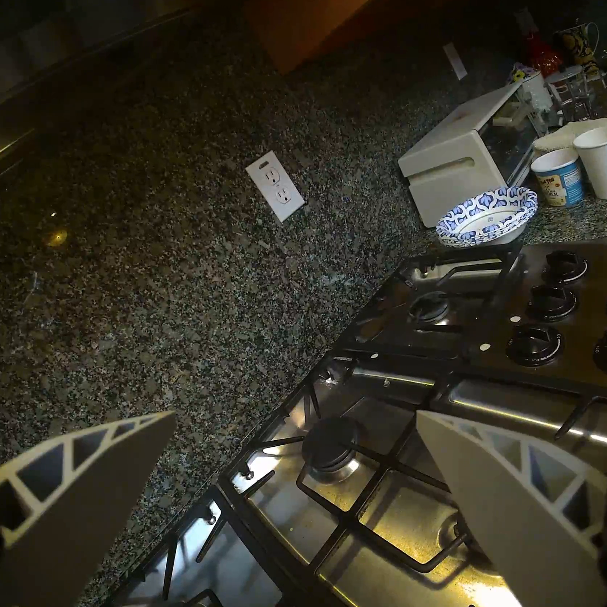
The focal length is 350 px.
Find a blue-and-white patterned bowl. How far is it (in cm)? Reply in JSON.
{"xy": [480, 216], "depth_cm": 66.4}
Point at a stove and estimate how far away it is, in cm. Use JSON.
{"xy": [338, 561], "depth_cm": 35.2}
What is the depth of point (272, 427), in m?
0.552
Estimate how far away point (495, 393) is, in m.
0.389
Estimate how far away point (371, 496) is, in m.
0.364
